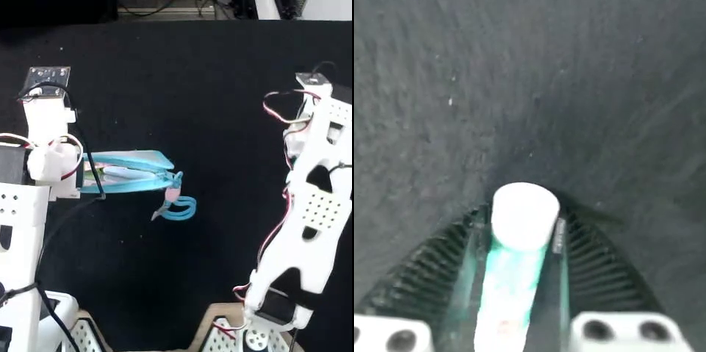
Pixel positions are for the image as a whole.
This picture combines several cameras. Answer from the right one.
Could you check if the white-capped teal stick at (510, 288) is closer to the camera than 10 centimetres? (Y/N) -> N
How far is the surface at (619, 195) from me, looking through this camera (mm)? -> 114 millimetres
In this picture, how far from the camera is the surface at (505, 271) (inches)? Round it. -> 5 inches
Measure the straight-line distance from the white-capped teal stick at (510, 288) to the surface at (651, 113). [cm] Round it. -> 8 centimetres
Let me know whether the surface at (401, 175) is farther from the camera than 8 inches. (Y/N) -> N
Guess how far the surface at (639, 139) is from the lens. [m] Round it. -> 0.10 metres
